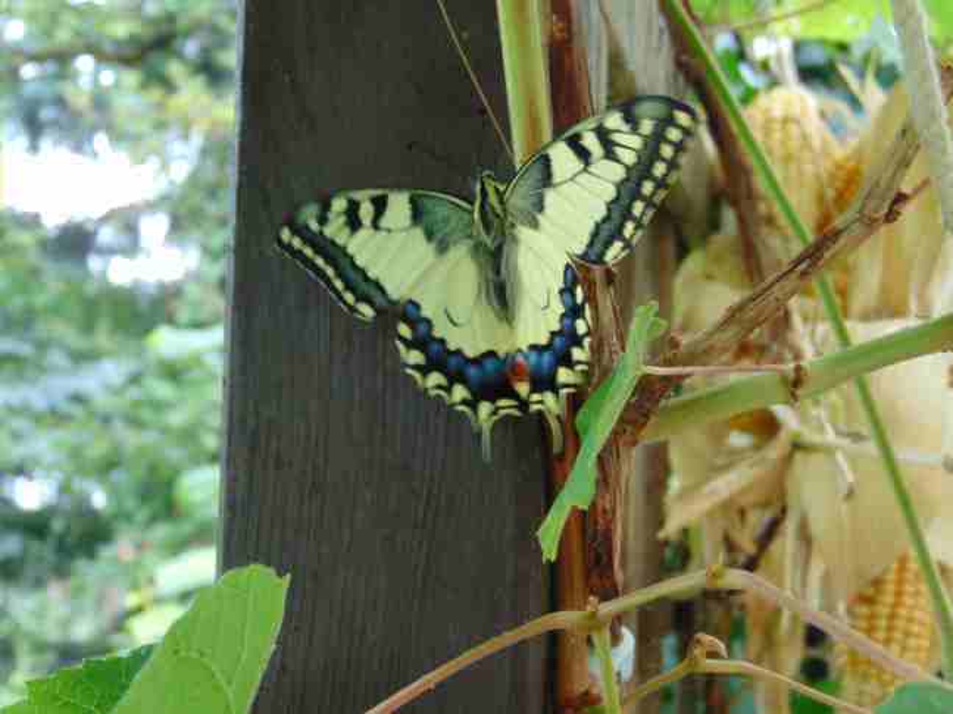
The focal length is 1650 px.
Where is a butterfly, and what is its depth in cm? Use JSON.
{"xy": [497, 260], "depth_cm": 30.6}
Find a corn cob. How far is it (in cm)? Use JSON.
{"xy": [793, 153], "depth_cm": 49.8}
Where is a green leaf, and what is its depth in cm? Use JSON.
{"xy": [599, 429], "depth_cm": 25.5}
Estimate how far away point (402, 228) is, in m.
0.301
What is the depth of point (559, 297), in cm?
29.0
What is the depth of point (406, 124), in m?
0.299
